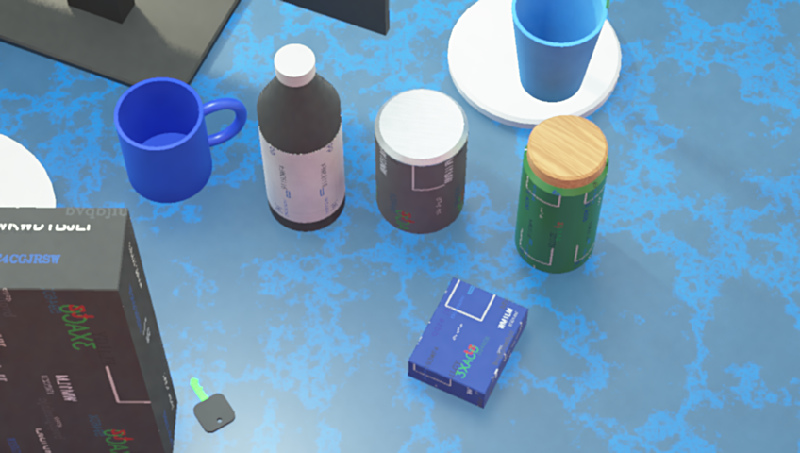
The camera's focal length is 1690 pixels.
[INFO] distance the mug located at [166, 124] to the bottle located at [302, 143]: 19 cm.
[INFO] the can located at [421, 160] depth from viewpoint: 131 cm.
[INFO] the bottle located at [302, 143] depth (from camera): 130 cm.
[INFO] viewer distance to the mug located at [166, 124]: 144 cm.
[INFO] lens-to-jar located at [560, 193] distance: 128 cm.
